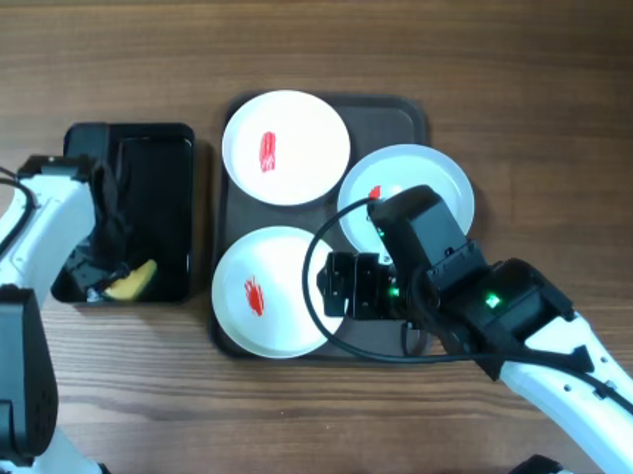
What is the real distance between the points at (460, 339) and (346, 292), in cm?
18.4
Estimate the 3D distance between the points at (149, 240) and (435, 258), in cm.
39.1
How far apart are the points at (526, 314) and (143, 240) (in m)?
0.474
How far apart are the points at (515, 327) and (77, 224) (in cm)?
38.2
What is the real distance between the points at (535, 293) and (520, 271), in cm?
2.1
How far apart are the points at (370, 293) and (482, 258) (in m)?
0.137
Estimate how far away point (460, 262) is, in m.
0.548
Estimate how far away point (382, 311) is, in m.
0.666
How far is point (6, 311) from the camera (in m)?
0.453
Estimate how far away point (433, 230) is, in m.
0.538
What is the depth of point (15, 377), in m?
0.457
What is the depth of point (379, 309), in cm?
66.5
